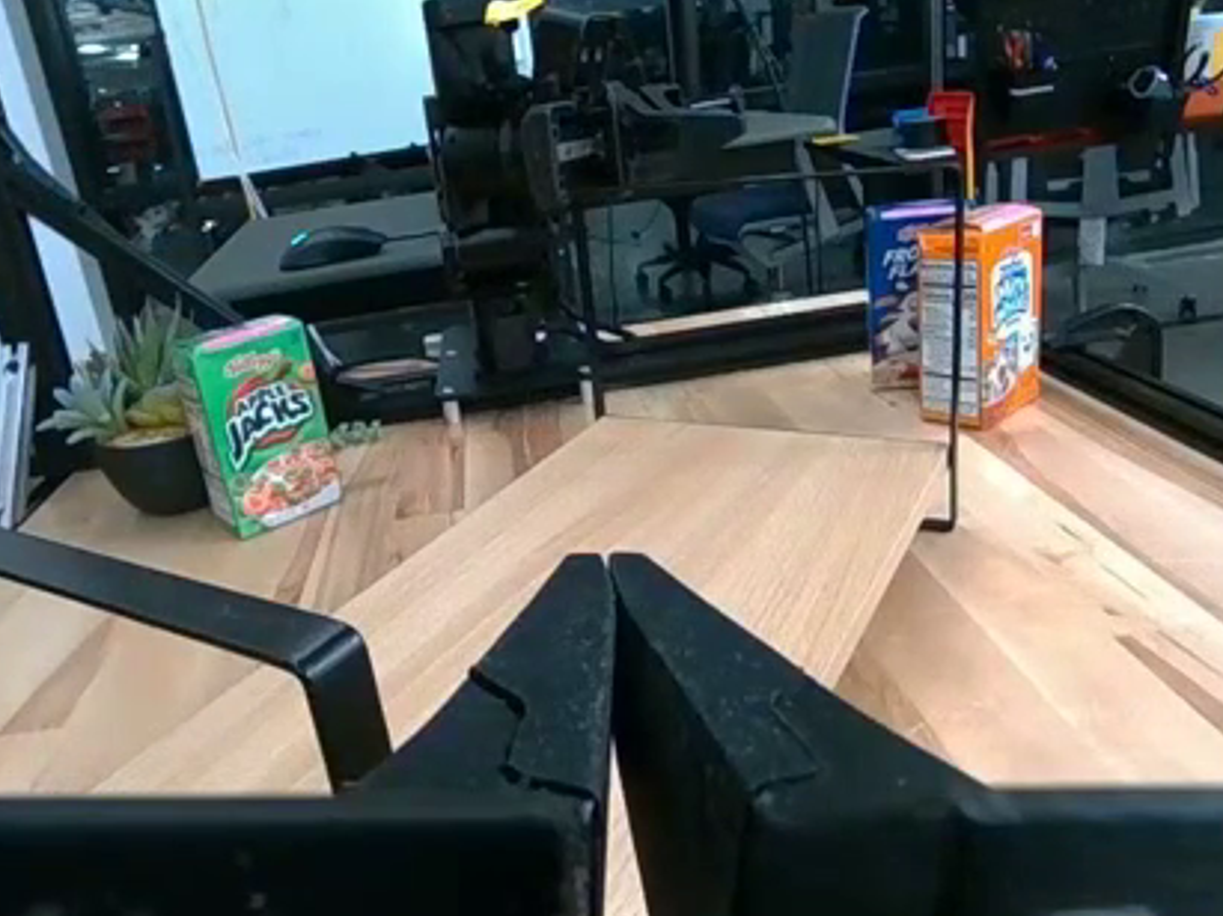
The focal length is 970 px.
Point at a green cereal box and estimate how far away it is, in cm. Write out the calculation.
Position in the image: (257, 420)
Endpoints: (235, 328), (283, 521)
Size in the image = √((283 - 235)² + (521 - 328)²) = 199 px
Real size ≈ 12.7 cm
Depth = focal length · real size / size in the image = 970 · 12.7 / 199 = 61.9 cm
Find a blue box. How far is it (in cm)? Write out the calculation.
Position in the image: (894, 221)
Endpoints: (910, 203), (910, 385)
Size in the image = 385 - 203 = 182 px
Real size ≈ 12.5 cm
Depth = focal length · real size / size in the image = 970 · 12.5 / 182 = 66.6 cm
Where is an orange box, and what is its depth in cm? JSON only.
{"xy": [1004, 227], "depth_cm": 56.1}
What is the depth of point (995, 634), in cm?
40.2
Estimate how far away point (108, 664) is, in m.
0.483
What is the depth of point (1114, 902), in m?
0.035
